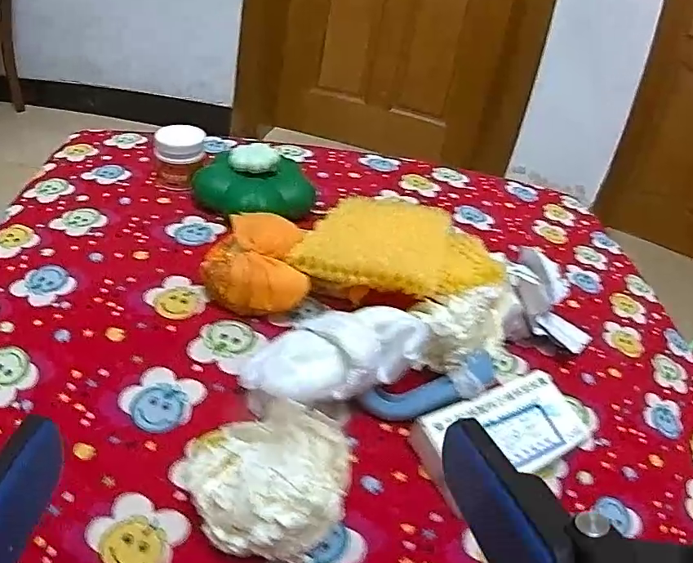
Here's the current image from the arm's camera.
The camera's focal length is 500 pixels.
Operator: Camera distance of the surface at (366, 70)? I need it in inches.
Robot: 67.5 inches
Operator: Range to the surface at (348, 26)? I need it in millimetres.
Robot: 1633 millimetres
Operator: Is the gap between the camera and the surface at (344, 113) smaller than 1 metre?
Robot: no
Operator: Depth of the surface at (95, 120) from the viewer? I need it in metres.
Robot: 1.710 metres
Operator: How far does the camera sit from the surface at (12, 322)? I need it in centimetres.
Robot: 23.5 centimetres
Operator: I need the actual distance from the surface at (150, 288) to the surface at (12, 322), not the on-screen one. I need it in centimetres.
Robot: 8.6 centimetres
